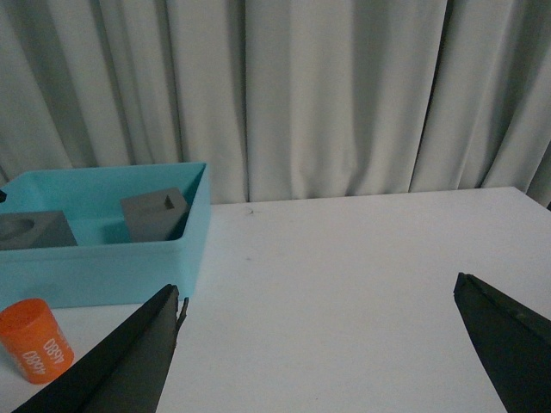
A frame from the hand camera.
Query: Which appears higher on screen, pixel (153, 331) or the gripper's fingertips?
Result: the gripper's fingertips
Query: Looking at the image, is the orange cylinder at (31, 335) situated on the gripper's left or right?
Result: left
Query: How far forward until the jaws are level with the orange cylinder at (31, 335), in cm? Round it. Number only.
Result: 15
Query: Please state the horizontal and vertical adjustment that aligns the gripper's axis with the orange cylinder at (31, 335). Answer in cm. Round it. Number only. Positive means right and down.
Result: [-24, 20]
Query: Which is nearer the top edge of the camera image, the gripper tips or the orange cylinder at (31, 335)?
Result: the gripper tips
